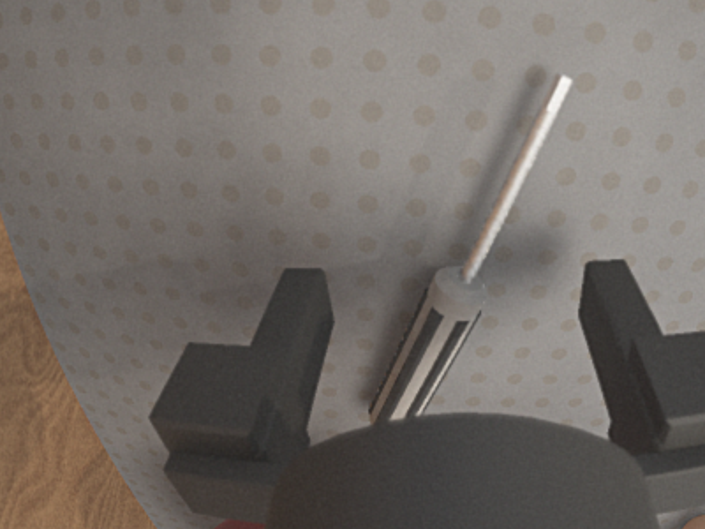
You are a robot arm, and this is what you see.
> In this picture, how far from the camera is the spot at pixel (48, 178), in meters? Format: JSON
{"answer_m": 0.168}
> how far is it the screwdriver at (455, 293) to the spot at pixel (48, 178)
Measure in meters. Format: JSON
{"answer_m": 0.150}
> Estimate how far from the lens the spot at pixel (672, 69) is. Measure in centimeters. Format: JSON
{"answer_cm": 11.7}
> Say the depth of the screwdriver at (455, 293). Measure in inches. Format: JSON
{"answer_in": 6.0}
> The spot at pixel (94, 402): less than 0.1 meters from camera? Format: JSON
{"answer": false}
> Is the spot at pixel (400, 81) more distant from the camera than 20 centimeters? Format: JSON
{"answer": false}
